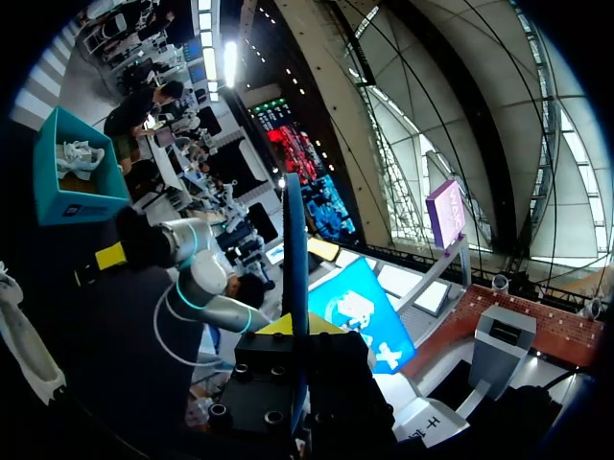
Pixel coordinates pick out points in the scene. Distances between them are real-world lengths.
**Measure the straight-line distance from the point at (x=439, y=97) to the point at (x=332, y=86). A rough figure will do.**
316 cm

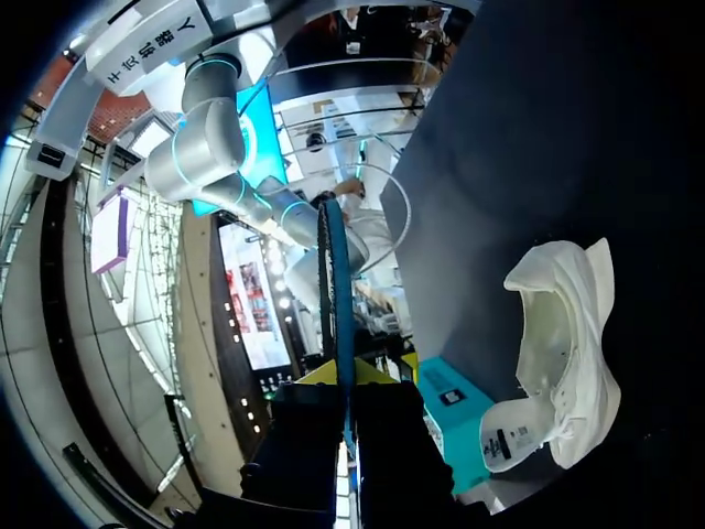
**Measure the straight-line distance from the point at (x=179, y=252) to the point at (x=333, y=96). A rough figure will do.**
553 cm

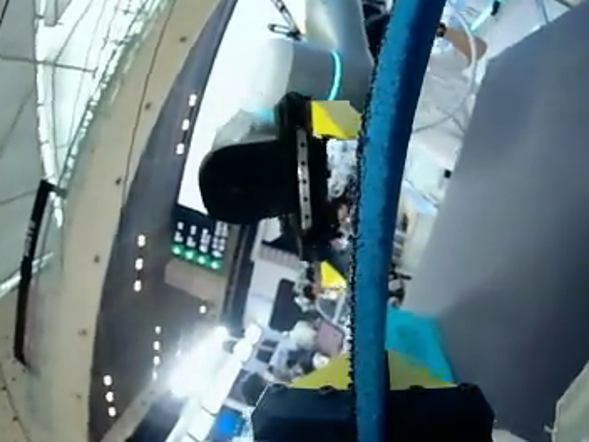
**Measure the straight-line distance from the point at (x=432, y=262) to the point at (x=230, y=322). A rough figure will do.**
685 cm

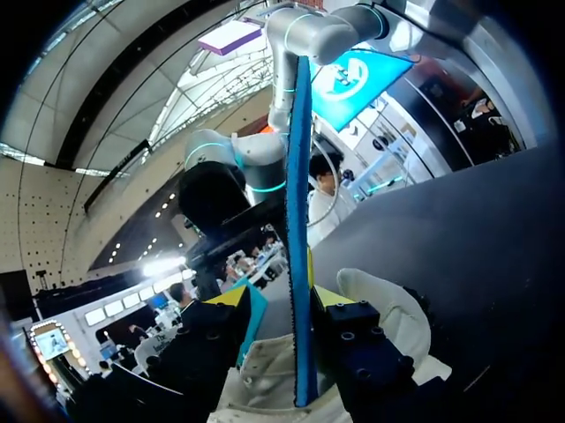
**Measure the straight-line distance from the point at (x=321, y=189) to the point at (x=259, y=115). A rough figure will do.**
547 cm

